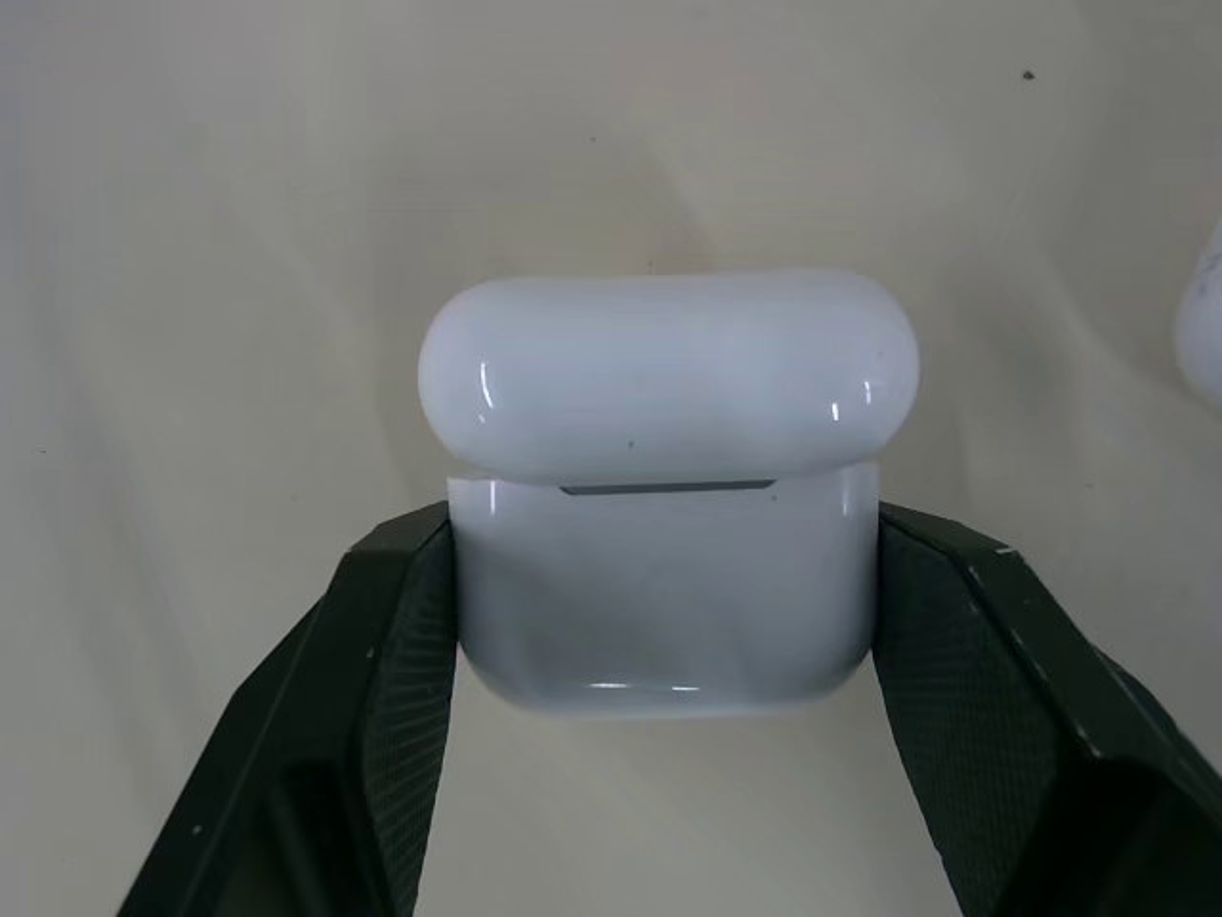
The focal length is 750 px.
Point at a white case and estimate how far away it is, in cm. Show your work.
Location: (667, 501)
Edge pixels: (449, 501), (878, 487)
Size in pixels = sqrt((878 - 449)^2 + (501 - 487)^2) = 429 px
Actual size ≈ 4.9 cm
Depth = focal length * actual size / size in pixels = 750 * 4.9 / 429 = 8.6 cm
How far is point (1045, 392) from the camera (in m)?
0.11
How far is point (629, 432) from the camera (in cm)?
7.5
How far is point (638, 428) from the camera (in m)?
0.07
